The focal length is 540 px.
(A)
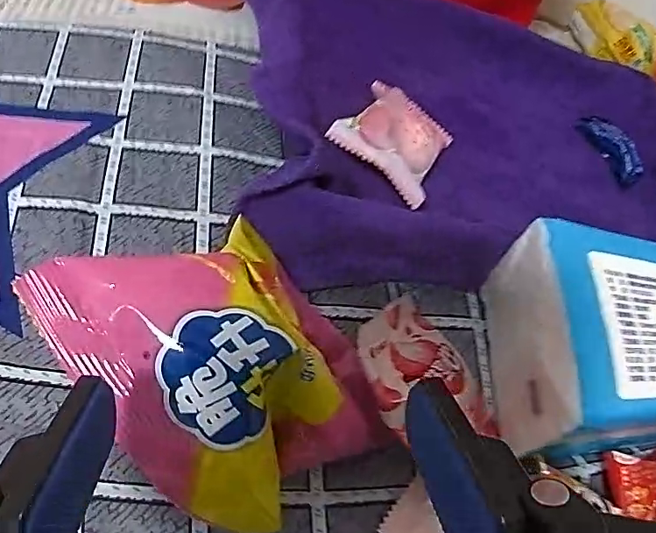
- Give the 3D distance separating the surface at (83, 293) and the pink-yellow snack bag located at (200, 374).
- ~3.9 centimetres
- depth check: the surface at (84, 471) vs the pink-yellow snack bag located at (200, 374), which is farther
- the pink-yellow snack bag located at (200, 374)
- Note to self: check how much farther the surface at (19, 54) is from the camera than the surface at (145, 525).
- ~8.4 centimetres
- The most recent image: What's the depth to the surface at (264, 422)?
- ~13.9 centimetres
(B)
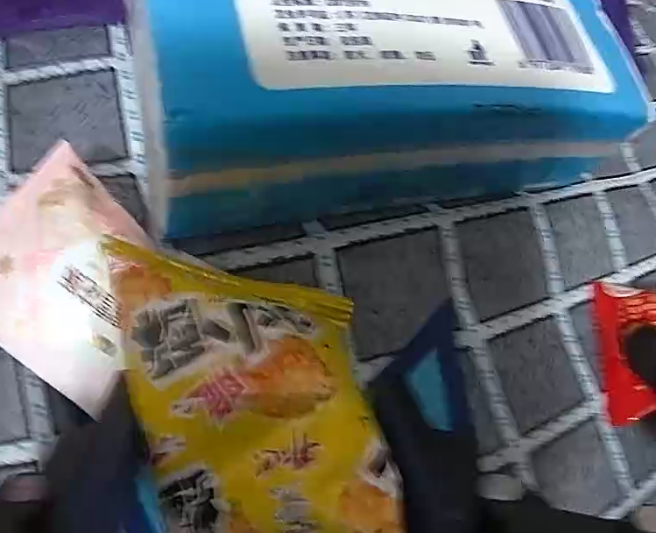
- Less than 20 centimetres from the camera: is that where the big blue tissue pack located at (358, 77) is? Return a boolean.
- true
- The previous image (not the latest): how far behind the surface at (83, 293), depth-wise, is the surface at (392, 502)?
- ~5.5 centimetres
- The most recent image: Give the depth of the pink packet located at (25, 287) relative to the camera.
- ~11.4 centimetres
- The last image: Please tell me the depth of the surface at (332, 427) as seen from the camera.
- ~9.8 centimetres
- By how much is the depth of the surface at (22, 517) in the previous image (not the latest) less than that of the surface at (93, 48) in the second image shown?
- 9.1 centimetres
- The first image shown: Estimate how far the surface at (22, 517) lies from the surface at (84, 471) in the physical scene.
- ~2.1 centimetres
